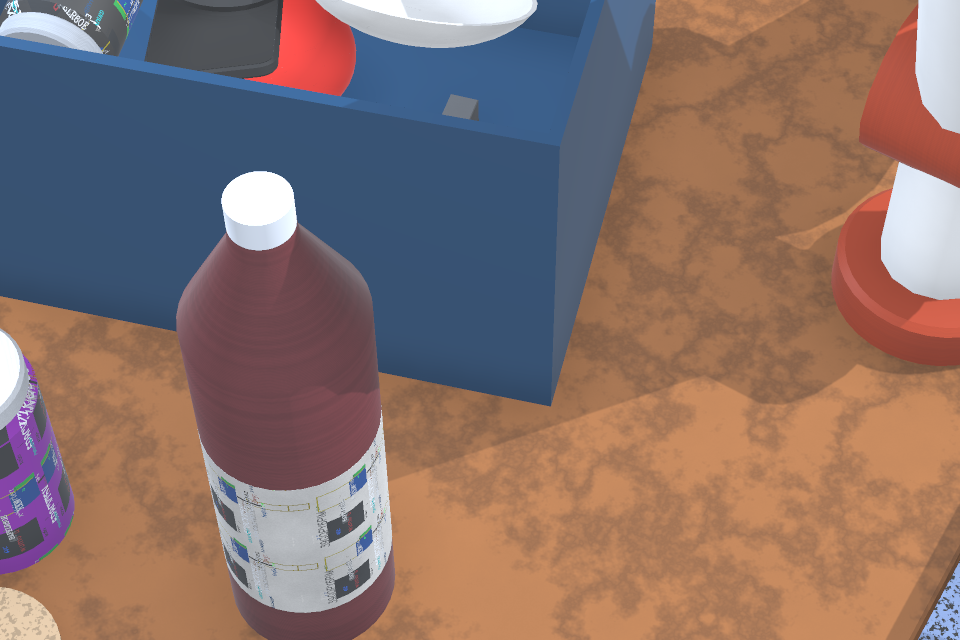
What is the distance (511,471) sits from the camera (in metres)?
1.112

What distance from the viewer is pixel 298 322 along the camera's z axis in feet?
2.789

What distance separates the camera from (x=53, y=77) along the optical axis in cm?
101.9

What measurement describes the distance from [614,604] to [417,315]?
7.56 inches

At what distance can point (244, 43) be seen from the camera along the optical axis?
1152 mm

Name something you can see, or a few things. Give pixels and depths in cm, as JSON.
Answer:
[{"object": "bottle", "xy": [290, 419], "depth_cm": 87.7}]

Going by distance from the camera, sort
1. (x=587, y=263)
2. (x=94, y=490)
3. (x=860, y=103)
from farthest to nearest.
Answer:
(x=860, y=103) → (x=587, y=263) → (x=94, y=490)

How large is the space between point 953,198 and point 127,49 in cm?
55.6

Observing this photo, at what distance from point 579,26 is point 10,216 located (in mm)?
402

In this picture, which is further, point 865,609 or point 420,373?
point 420,373

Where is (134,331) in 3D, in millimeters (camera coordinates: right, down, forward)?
(-204, 7, 1175)

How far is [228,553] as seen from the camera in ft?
3.302

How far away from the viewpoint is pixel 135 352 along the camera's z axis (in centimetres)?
116.5

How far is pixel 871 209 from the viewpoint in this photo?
118.1 cm

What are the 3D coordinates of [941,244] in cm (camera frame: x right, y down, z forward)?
(25.6, -4.2, 110.4)

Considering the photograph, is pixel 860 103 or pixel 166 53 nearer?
pixel 166 53

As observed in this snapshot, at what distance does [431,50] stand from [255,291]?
0.502 metres

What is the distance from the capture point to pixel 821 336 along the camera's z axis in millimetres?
1168
